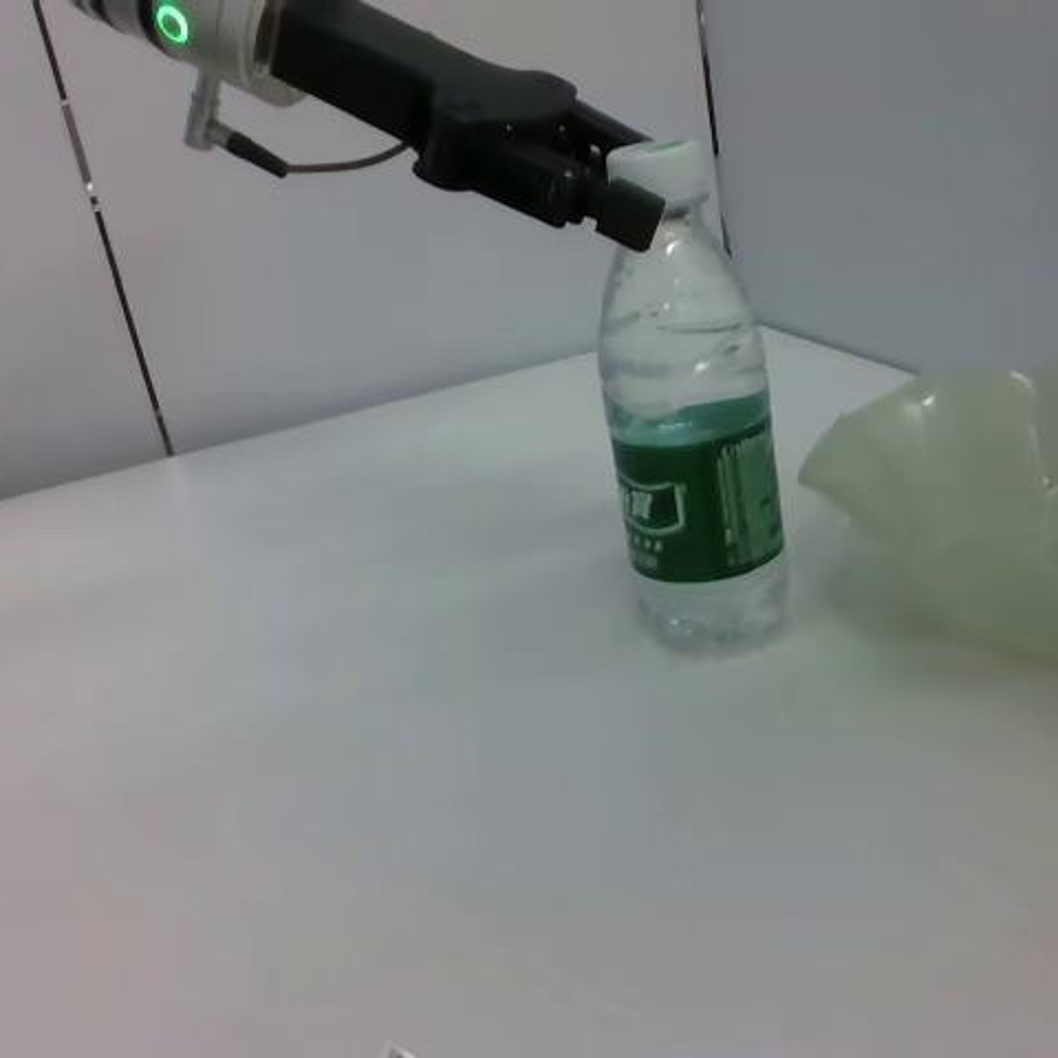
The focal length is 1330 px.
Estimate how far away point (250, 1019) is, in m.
0.350
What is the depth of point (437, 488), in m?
0.722
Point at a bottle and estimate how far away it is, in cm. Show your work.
Pixel: (679, 340)
Opposite edges: (653, 145), (721, 652)
Size in pixels = sqrt((721 - 653)^2 + (652 - 145)^2) = 512 px
Real size ≈ 18.1 cm
Distance = focal length * real size / size in pixels = 1330 * 18.1 / 512 = 47.0 cm
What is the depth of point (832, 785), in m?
0.411
